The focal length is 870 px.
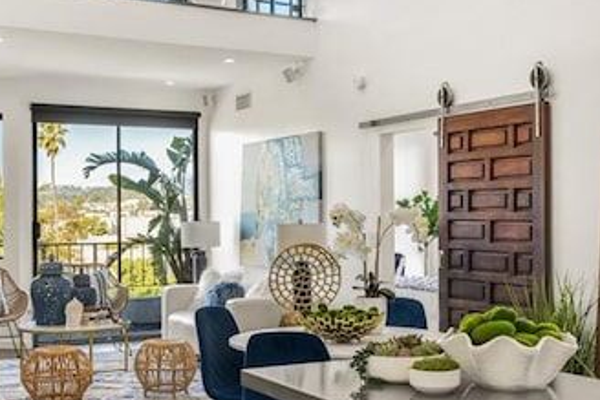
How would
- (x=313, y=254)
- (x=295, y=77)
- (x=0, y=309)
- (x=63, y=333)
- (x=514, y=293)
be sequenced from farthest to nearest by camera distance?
(x=295, y=77)
(x=63, y=333)
(x=514, y=293)
(x=313, y=254)
(x=0, y=309)

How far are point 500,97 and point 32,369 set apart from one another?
12.4ft

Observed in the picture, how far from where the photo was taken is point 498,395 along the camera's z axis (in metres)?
1.88

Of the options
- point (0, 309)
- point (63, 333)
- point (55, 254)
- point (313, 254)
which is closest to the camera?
point (0, 309)

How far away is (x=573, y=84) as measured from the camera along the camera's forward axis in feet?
17.2

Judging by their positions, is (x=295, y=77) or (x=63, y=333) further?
(x=295, y=77)

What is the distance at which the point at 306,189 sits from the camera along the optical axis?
8259 millimetres

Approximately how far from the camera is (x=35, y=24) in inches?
266

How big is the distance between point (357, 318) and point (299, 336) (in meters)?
0.36

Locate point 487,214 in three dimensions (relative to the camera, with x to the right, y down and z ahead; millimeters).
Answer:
(1269, 99, 5886)

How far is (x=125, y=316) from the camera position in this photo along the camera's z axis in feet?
33.5

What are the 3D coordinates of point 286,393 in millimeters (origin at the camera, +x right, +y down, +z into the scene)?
(-32, 451, 2015)

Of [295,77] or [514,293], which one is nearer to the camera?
[514,293]

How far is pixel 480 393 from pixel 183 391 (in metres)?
5.18

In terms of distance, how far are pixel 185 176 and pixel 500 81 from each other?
5.76m

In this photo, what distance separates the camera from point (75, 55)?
7964 millimetres

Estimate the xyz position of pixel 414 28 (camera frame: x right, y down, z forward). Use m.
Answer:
(0.88, -1.32, 6.67)

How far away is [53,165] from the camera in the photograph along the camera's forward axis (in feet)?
33.1

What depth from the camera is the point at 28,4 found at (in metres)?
6.75

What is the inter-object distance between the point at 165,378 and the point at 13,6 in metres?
3.13

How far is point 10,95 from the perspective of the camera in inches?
385

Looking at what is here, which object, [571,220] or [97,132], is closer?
[571,220]

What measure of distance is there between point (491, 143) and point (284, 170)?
3.20 metres
